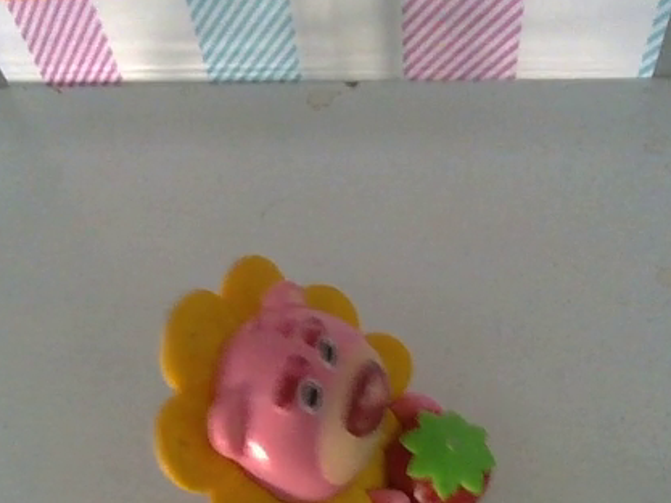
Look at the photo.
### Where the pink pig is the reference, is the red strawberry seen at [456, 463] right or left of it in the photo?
right

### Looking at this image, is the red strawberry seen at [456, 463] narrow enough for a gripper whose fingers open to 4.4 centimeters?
yes

